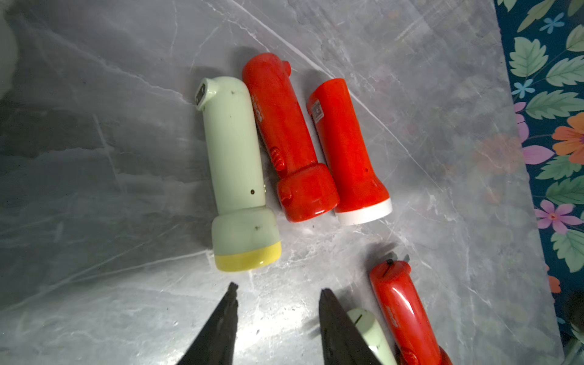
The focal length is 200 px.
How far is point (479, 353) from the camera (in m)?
0.27
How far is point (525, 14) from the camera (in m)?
0.40
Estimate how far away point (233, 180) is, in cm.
13.1
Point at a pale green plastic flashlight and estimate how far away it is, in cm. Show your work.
Location: (244, 228)
Edges: (221, 76), (250, 269)
Size in the image = √((250 - 221)² + (269 - 76)²) = 195 px
Real size ≈ 11.6 cm
Depth = focal length × real size / size in the image = 200 × 11.6 / 195 = 11.9 cm
